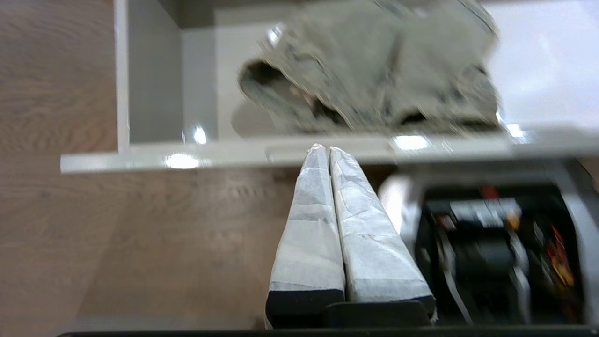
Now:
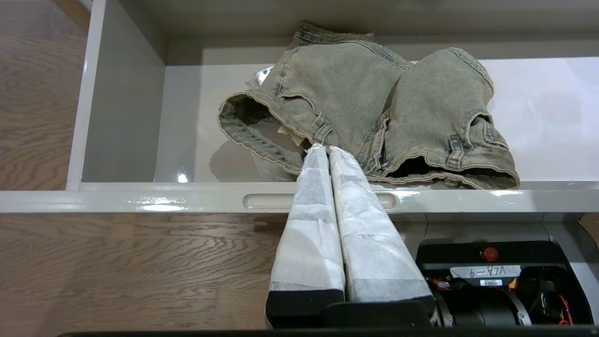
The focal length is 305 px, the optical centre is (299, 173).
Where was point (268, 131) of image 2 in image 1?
[282, 89]
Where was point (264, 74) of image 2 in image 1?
[274, 33]
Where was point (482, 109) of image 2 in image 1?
[477, 60]
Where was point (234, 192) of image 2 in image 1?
[257, 146]
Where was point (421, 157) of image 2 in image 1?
[417, 109]
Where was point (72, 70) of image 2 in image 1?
[87, 35]
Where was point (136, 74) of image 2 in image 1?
[159, 43]
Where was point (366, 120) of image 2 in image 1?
[371, 74]
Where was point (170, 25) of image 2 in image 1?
out of view
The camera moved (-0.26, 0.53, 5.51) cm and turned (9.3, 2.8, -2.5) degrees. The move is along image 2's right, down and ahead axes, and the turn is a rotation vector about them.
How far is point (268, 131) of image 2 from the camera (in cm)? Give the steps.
Match in image 1: (282, 89)
Lens distortion: small
With the camera's turn undone = (282, 89) rotated by (-9.3, -2.8, 2.5) degrees = (270, 139)
Shift in y = 139 - 131 = 8 px, too small to triangulate
Depth by eye ≈ 36.4 cm
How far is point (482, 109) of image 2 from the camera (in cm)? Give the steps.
Match in image 1: (477, 60)
Lens distortion: small
With the camera's turn undone = (477, 60) rotated by (-9.3, -2.8, 2.5) degrees = (454, 123)
Shift in x = 454 - 482 = -28 px
Pixels from centre = 454 - 299 = 155 px
Depth = (focal length * move right - pixels from centre * move ahead) / shift = (305 * (-0.26) - 155 * 5.51) / (-28) = (-79.3 - 854.05) / (-28) = -933.35 / (-28) = 33.3 cm
